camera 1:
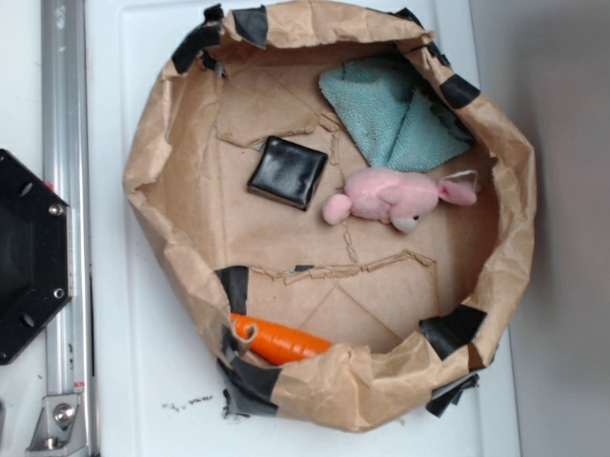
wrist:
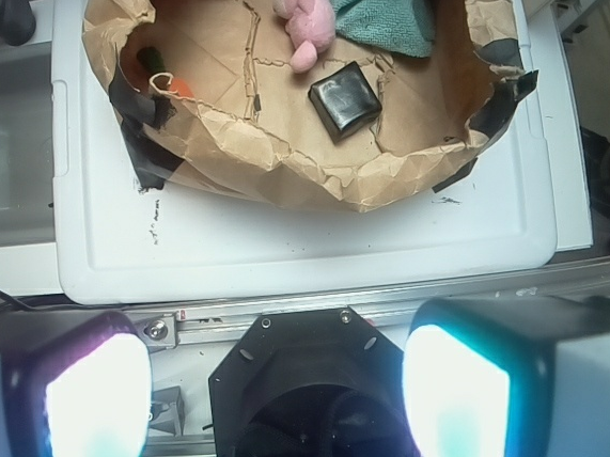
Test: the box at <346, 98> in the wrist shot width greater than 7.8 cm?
no
